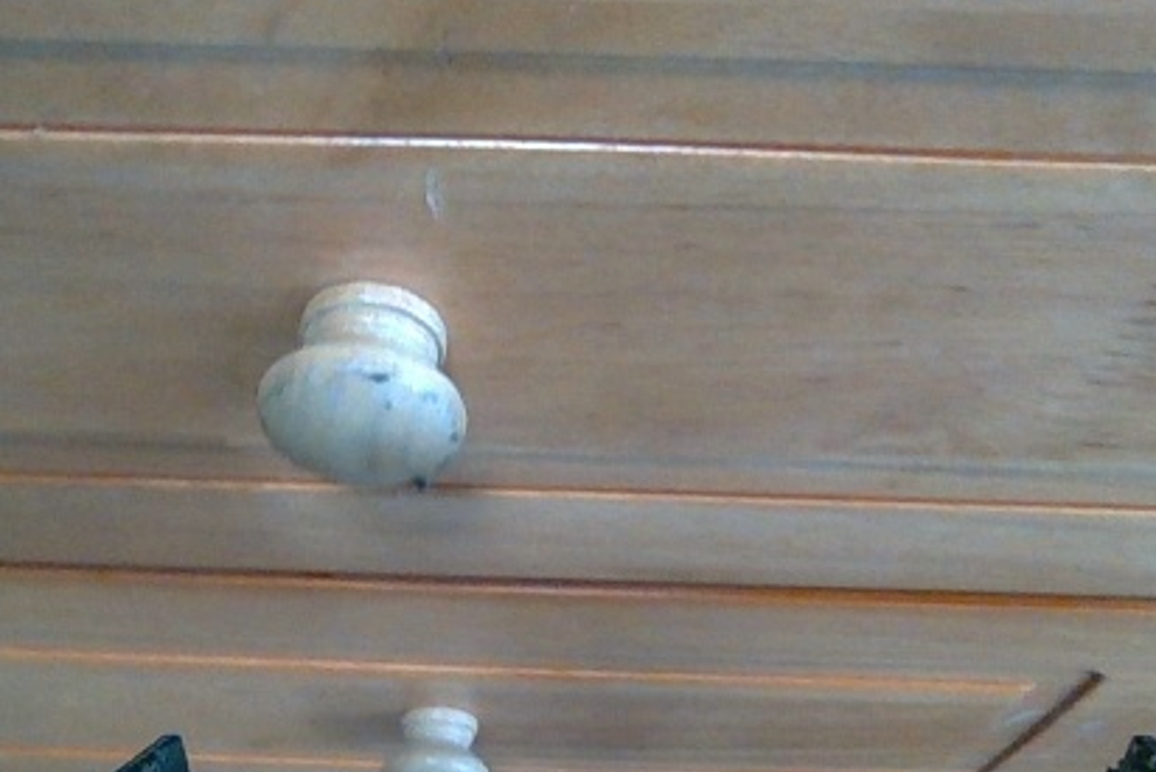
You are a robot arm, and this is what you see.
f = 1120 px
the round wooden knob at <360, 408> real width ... 2.2 centimetres.
